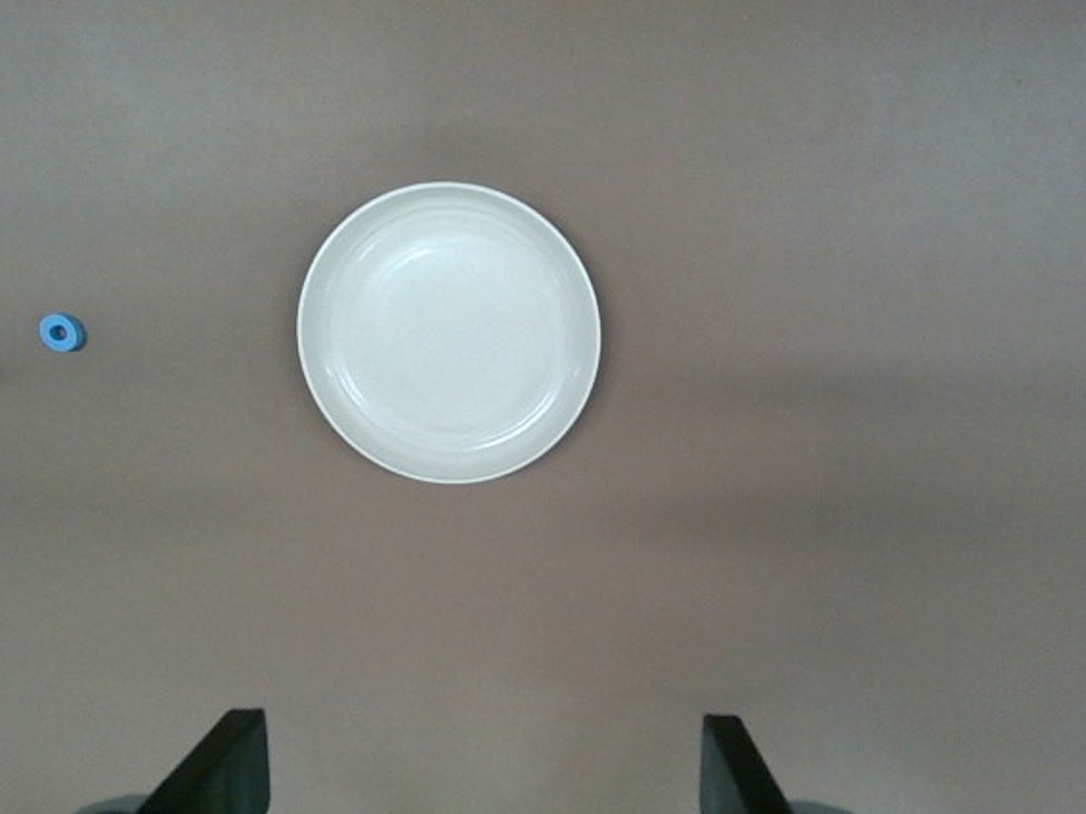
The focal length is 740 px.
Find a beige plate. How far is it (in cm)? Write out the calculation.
Position in the image: (450, 331)
Opposite edges: (296, 318), (600, 348)
Size in the image = sqrt((600 - 296)^2 + (348 - 318)^2) = 305 px
Actual size ≈ 20.0 cm
Distance = focal length * actual size / size in the image = 740 * 20.0 / 305 = 48.5 cm
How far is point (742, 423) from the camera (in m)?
0.533
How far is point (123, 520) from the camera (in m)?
0.550
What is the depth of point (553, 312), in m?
0.499
